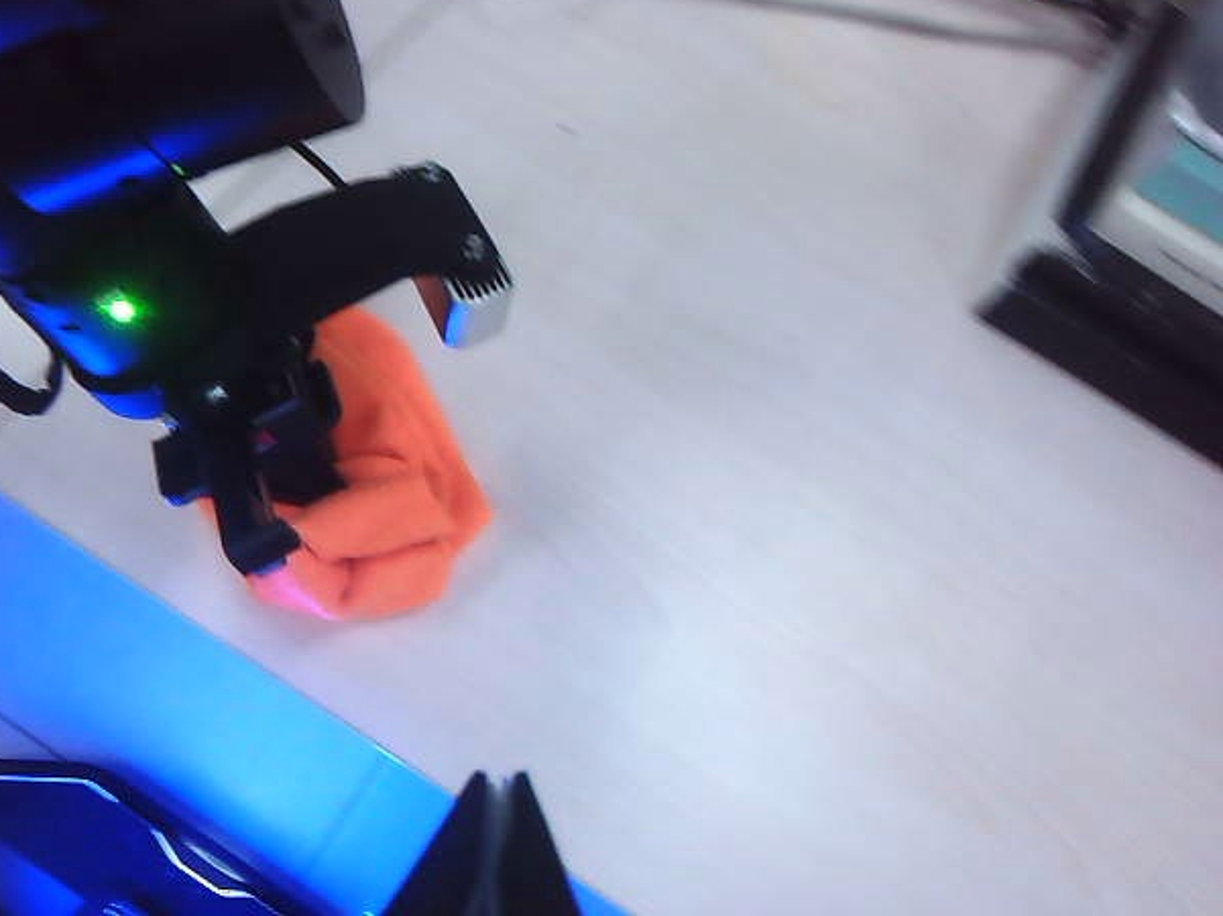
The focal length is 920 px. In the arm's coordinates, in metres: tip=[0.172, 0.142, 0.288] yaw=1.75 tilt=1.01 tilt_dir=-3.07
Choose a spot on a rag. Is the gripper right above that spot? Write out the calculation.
Rag: at (389, 487)
Where the gripper would land: (445, 850)
Error right in the image ≈ -0.030 m
Error up in the image ≈ 0.114 m
Image right, in the arm's axes = (cos(yaw), sin(yaw)) = (cos(1.75), sin(1.75)) = (-0.178, 0.984)
Image up, in the arm's axes = (-sin(yaw), cos(yaw)) = (-0.984, -0.178)
Move = error right × image right + error up × image up = -0.030 × (-0.178, 0.984) + 0.114 × (-0.984, -0.178) = (-0.107, -0.050) m
New position = tip + move = (0.172, 0.142) + (-0.107, -0.050) = (0.065, 0.092) m
Distance to move = √((-0.107)² + (-0.050)²) = 0.118 m
Lined up (within 0.02 m)? 0.118 ≥ 0.02, so no
